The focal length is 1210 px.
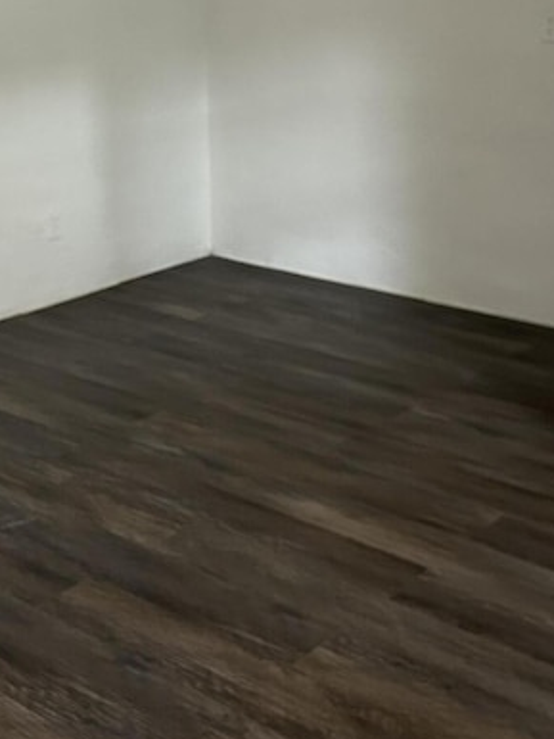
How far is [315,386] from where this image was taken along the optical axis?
428 cm

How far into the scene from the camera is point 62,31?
494 cm

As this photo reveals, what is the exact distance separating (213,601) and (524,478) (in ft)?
3.52

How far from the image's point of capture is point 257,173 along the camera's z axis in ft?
18.4

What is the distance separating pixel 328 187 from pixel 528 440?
1.93 meters

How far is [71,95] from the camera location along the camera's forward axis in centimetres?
506

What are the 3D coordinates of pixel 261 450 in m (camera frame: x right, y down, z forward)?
(-0.05, 0.24, 3.79)

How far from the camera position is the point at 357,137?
5.18 meters

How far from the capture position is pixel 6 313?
504 cm

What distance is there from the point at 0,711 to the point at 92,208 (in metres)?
3.07

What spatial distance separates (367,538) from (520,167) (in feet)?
6.73

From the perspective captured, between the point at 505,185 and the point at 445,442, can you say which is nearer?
the point at 445,442

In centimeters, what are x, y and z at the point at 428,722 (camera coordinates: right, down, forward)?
(31, 71, 255)

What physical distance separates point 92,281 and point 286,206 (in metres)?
0.95

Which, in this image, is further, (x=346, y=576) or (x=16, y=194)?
(x=16, y=194)

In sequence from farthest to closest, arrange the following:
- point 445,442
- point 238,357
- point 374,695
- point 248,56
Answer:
point 248,56
point 238,357
point 445,442
point 374,695

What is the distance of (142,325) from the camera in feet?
16.3

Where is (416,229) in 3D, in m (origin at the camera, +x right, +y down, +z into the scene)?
(0.59, -0.59, 5.12)

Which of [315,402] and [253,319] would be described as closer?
[315,402]

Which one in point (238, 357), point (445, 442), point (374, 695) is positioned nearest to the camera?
point (374, 695)

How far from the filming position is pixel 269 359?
14.9ft

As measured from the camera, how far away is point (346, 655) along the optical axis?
277 centimetres

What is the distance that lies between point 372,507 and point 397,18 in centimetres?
236
